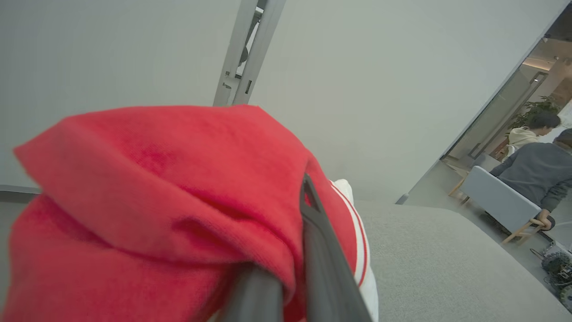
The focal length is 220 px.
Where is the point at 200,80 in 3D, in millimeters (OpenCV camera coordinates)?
(-201, -187, 516)

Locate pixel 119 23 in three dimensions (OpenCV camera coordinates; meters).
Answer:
(-0.318, -0.260, 0.406)

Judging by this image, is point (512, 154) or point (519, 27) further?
point (512, 154)

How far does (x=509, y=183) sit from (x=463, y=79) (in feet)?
6.266

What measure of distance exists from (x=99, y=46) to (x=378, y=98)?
734 mm

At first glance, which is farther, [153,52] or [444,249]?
[444,249]

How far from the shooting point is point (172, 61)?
47.4 centimetres

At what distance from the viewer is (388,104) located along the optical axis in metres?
0.745

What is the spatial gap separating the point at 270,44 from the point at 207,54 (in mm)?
147

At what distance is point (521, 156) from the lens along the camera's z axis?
6.443 feet

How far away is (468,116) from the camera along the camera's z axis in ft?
3.044

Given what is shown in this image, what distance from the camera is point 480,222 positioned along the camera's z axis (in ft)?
7.110

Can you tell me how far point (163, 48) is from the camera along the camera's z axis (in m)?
0.454

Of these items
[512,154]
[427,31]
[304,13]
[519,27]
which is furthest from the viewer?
[512,154]

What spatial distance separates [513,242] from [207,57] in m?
3.090

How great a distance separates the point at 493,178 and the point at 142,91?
2.740 meters

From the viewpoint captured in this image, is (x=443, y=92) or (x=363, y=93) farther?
(x=443, y=92)

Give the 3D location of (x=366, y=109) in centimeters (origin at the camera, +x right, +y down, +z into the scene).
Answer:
(26.7, -16.7, 72.9)

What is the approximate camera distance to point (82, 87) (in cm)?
44.4

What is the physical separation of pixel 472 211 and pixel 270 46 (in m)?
2.881

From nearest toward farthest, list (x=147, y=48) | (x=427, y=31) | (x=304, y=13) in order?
(x=147, y=48) → (x=304, y=13) → (x=427, y=31)

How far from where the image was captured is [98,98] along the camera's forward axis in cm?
46.5

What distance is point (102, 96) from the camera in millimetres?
466
